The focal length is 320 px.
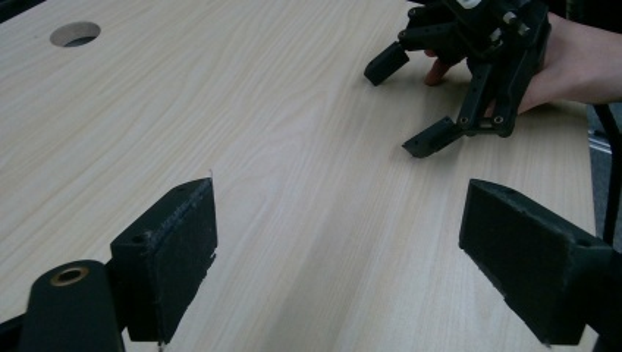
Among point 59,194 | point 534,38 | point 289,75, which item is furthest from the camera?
point 289,75

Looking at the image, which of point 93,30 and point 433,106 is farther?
point 93,30

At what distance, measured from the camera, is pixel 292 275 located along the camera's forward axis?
0.20m

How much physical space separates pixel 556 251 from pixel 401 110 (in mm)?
244

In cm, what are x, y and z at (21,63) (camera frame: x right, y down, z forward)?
(-28.7, -11.1, 31.3)

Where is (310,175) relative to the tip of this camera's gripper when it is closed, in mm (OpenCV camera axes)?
(-10, -8, 136)

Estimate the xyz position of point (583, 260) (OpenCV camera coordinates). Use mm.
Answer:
(53, 16, 62)

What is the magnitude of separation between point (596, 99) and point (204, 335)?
328 millimetres

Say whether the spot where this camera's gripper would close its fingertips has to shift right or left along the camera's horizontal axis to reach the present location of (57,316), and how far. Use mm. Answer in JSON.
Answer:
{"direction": "left", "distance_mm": 51}

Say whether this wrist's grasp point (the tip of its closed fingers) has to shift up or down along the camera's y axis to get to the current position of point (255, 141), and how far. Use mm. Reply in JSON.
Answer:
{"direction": "up", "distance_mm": 37}

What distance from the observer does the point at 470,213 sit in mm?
92

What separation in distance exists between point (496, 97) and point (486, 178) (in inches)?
2.63

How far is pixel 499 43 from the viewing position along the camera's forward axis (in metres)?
0.21

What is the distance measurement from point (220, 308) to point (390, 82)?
25.2cm

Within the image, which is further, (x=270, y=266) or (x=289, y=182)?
(x=289, y=182)

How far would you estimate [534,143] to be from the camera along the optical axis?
0.917 feet

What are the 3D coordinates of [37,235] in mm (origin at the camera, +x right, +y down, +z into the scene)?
(-185, 40, 214)

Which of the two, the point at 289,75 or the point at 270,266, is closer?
the point at 270,266

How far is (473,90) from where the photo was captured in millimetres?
227

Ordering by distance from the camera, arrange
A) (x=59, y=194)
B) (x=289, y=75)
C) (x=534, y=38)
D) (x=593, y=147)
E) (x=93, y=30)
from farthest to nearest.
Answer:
(x=593, y=147) > (x=93, y=30) > (x=289, y=75) > (x=59, y=194) > (x=534, y=38)

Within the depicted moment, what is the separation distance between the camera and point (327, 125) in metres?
0.28

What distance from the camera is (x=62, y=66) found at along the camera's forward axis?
1.030ft

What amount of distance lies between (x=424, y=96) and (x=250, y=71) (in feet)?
0.57

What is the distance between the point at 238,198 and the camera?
9.25 inches

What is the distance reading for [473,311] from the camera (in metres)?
0.20

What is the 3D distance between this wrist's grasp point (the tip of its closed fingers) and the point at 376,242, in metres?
0.12

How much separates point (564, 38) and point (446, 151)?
11.5 centimetres
